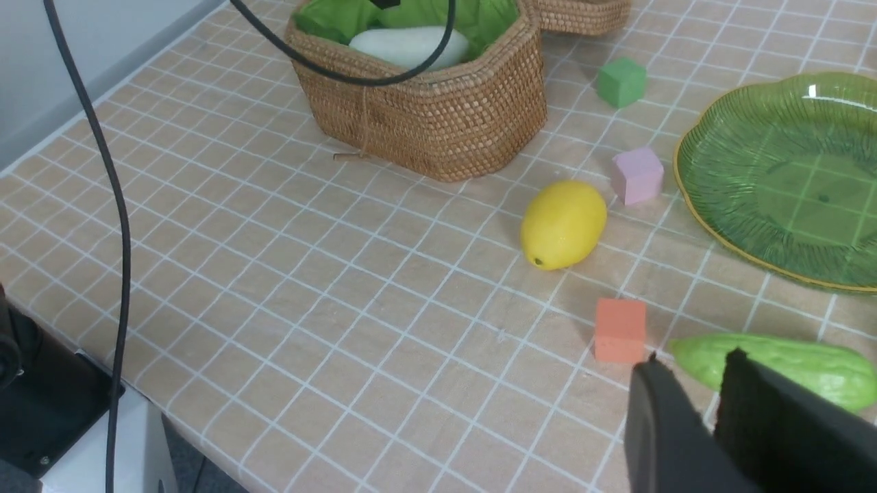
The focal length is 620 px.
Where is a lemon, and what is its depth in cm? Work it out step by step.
Location: (564, 216)
Endpoints: (543, 269), (581, 181)
Span in pixels = √((581 - 543)² + (269 - 181)²) = 96 px
Physical span ≈ 8.2 cm
Distance from the camera = focal length · physical span / span in pixels = 620 · 8.2 / 96 = 53.0 cm
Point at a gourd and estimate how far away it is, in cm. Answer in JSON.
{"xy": [826, 368], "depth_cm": 40.2}
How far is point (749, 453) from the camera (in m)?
0.097
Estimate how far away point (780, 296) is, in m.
0.492
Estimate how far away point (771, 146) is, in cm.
58.8
